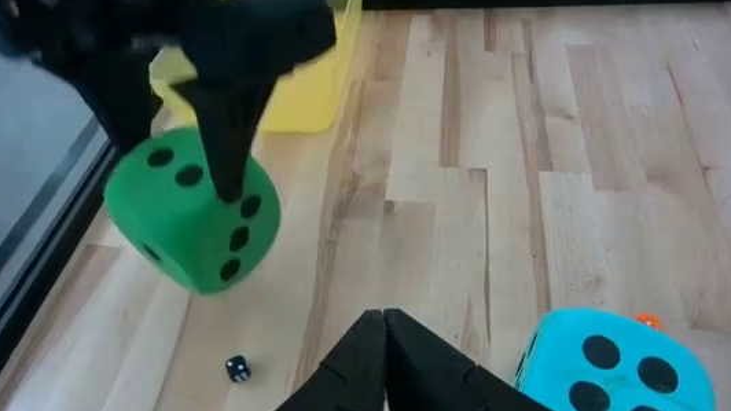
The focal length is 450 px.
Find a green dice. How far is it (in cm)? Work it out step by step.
Position in the image: (204, 237)
Opposite edges: (138, 147), (255, 264)
Size in the image = √((255 − 138)² + (264 − 147)²) = 165 px
Actual size ≈ 10.1 cm
Depth = focal length × actual size ÷ size in the image = 450 × 10.1 ÷ 165 = 27.5 cm
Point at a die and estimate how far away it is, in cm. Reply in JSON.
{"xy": [606, 371], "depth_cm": 21.1}
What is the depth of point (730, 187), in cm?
35.8
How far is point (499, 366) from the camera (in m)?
0.297
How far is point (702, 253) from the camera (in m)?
0.327
